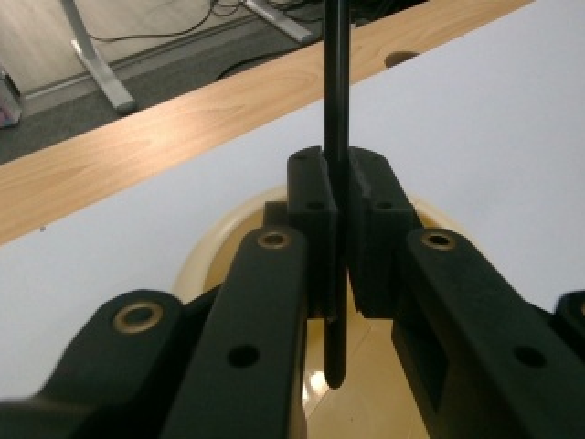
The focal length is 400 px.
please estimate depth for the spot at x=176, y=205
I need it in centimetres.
Roughly 25.5 centimetres from the viewpoint.
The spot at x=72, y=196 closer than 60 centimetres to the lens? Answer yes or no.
yes
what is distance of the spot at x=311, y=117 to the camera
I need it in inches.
It's 12.2 inches away.
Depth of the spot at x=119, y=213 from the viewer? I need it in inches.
Around 9.9 inches.
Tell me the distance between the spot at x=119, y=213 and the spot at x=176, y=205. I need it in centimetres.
Roughly 3.4 centimetres in a straight line.
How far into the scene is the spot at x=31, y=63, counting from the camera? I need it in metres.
Depth: 1.537 metres.
